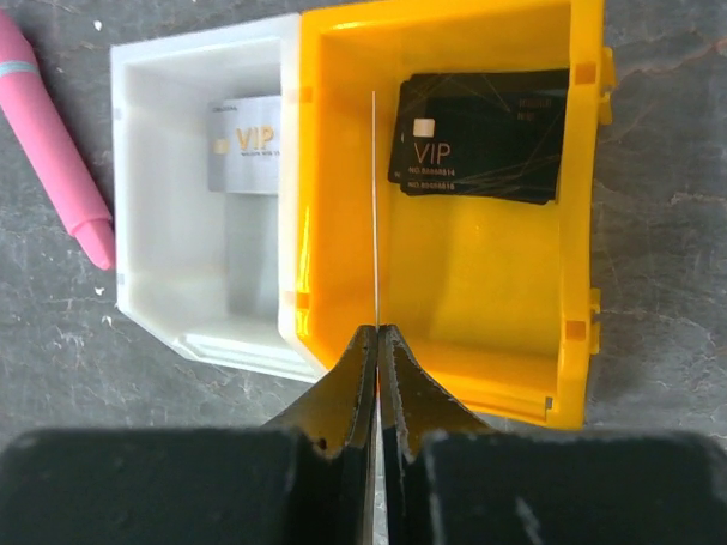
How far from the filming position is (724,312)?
22.3 cm

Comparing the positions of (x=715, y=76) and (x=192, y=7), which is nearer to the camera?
(x=715, y=76)

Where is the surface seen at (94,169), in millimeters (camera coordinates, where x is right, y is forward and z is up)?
(-210, 411, 80)

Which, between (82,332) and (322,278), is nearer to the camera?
(322,278)

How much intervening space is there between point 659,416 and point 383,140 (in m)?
0.192

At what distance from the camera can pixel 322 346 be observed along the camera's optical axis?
0.241 meters

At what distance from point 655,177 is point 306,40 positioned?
16.8 cm

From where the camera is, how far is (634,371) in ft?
0.795

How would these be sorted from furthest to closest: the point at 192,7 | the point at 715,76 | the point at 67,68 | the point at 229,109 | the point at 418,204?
the point at 67,68
the point at 192,7
the point at 229,109
the point at 418,204
the point at 715,76

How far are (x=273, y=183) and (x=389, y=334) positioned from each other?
0.191m

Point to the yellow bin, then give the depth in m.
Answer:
(453, 285), 0.276 m

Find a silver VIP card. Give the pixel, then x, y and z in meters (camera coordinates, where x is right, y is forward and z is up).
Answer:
[249,141], at (-0.066, 0.304, 0.076)

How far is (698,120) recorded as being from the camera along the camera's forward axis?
0.222 metres

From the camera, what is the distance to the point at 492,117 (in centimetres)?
25.0

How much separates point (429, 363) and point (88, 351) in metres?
0.318

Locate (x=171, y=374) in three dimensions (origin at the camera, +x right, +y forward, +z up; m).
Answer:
(-0.143, 0.390, -0.076)

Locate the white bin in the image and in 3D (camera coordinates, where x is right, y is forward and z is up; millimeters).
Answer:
(177,261), at (-111, 313, 6)

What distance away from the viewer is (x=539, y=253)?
10.01 inches

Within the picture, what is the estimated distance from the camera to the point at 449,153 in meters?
0.261

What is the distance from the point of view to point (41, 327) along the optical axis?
1.517ft
